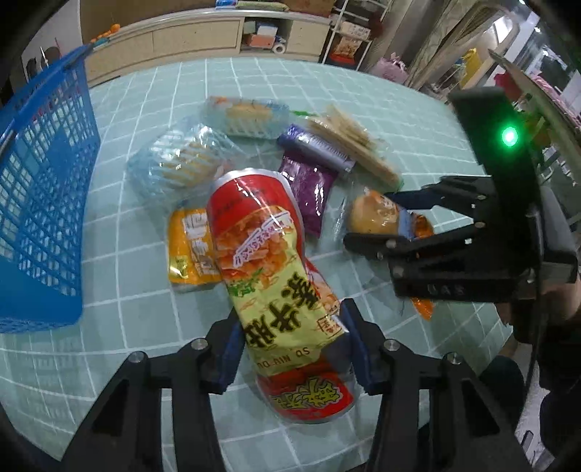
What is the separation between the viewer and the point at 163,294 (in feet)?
0.44

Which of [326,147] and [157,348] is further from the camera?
[326,147]

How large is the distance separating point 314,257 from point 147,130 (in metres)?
0.23

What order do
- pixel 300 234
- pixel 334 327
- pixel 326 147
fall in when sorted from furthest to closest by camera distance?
pixel 326 147 → pixel 300 234 → pixel 334 327

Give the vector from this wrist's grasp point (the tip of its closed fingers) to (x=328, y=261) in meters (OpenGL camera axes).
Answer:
(0.027, 0.021, -0.040)

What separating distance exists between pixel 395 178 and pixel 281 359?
0.604ft

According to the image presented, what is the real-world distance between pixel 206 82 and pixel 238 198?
0.27m

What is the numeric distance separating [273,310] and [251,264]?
0.02 meters

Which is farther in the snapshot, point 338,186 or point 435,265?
point 338,186

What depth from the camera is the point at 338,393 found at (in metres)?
0.09

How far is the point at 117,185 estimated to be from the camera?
160mm

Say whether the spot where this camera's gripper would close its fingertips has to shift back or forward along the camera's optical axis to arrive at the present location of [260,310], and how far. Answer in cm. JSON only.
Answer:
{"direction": "back", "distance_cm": 3.1}

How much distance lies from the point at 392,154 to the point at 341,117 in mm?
87

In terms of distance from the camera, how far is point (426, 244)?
11.4 cm

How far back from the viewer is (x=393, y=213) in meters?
0.17

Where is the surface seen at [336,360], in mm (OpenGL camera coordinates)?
(20, -55, -93)

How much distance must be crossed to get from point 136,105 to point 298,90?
240 millimetres

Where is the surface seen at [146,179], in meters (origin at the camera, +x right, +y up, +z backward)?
(-0.118, 0.051, -0.146)

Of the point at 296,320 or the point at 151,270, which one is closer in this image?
the point at 296,320

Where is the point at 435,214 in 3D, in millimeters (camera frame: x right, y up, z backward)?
(169, 34, -225)

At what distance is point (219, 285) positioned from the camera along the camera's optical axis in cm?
14.6

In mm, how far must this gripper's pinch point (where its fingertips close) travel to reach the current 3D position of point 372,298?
73

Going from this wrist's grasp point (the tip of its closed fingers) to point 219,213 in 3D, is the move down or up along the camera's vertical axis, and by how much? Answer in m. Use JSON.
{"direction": "up", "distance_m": 0.051}

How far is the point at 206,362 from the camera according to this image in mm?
72

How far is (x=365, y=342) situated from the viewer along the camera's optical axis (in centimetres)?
8.3

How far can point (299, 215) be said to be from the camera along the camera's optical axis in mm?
126

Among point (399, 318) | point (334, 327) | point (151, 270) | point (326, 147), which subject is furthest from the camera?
point (326, 147)
